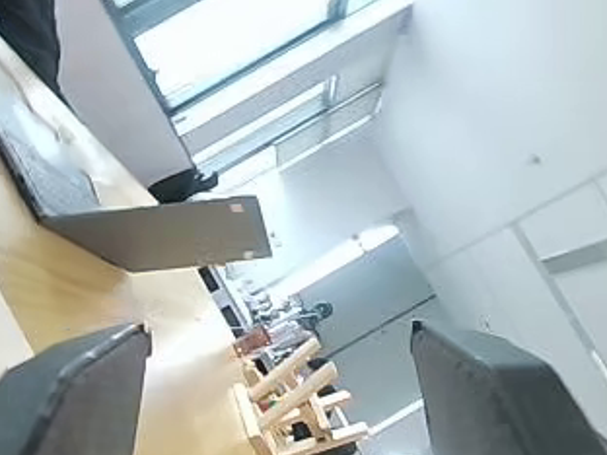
Comparing how far pixel x=18, y=162 and pixel x=32, y=401 are from the camera, the nearer is pixel x=32, y=401.
The distance from the camera to pixel x=74, y=368 comes out to 7 cm.
In camera coordinates, pixel x=561, y=442 has a depth of 6 cm.
The camera sees pixel x=512, y=362 at a depth of 7 cm.
